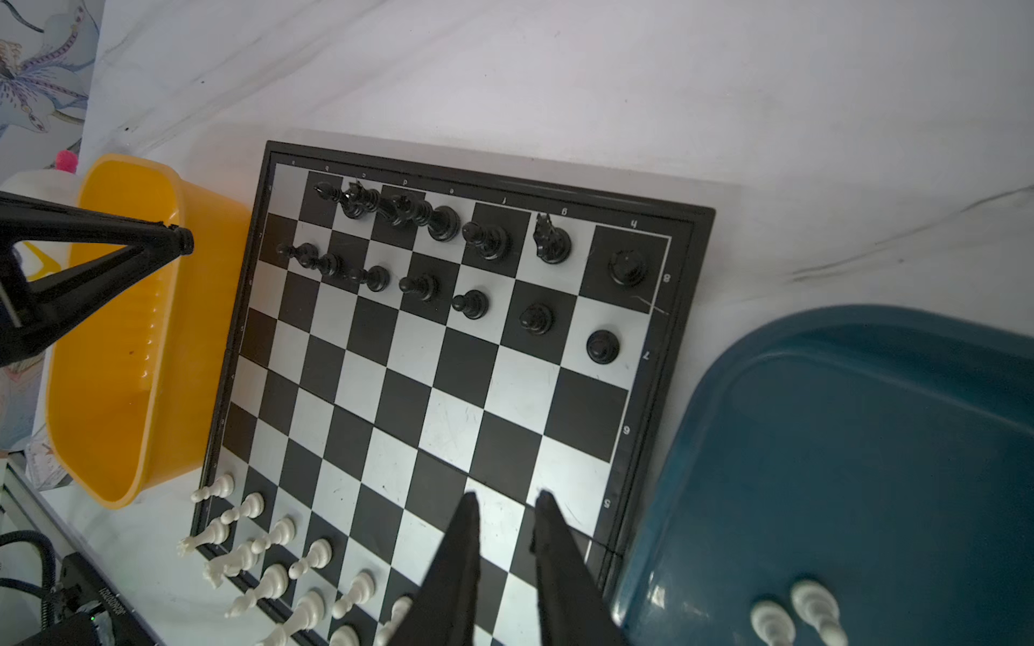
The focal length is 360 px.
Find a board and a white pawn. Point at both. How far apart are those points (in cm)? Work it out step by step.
Board: pixel (385, 405), depth ≈ 23.0 cm
White pawn: pixel (361, 590), depth ≈ 22.2 cm
Offset in the image plane ≈ 10.6 cm
Depth offset = 23.0 − 22.2 = 0.8 cm
Straight-line distance = √(offset in the image plane² + depth offset²) = √(10.6² + 0.8²) = 10.6 cm
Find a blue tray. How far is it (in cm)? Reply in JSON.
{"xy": [849, 469], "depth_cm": 15.5}
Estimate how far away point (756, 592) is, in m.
0.167
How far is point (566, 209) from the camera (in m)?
0.191
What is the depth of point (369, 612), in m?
0.228
